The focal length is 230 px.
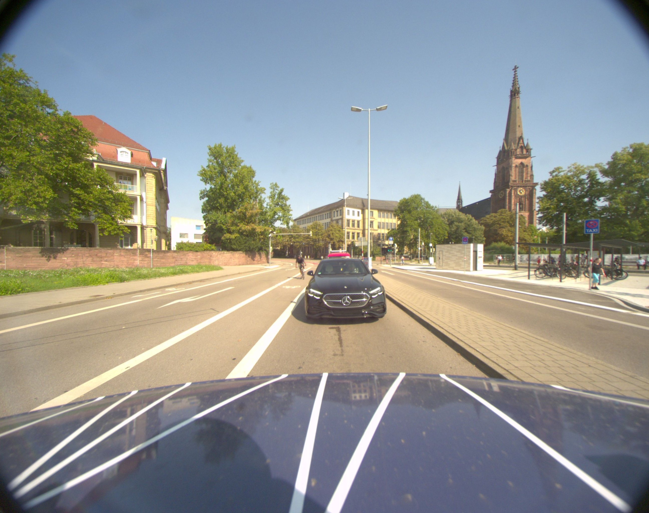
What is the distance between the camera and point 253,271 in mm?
25986

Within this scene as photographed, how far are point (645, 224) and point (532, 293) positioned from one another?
161ft

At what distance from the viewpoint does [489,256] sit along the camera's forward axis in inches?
2222

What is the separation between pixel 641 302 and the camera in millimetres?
8375

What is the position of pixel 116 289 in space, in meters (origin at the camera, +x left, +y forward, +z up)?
(10.62, 11.58, -1.53)

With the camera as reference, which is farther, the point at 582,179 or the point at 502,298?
the point at 582,179

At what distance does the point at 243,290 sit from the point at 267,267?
77.5 ft

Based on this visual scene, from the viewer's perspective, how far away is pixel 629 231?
36241 millimetres

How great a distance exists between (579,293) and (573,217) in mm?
51831

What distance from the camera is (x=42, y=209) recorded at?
64.5ft

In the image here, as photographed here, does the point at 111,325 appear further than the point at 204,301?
No

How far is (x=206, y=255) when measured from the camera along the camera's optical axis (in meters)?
31.4

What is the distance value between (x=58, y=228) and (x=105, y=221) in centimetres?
1293

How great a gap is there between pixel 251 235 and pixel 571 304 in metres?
37.7

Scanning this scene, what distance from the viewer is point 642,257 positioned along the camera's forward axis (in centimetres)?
2979

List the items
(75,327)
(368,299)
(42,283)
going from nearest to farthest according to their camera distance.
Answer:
(368,299) → (75,327) → (42,283)

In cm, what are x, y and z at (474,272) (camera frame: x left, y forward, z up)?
(-1488, 2284, -131)

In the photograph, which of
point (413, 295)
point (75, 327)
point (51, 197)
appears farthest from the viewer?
point (51, 197)

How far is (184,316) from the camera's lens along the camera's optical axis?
669 cm

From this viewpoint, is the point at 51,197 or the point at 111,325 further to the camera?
the point at 51,197

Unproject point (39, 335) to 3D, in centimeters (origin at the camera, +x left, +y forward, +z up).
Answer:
(659, 524, -175)

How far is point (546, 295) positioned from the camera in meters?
9.76

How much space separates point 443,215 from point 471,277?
210 feet
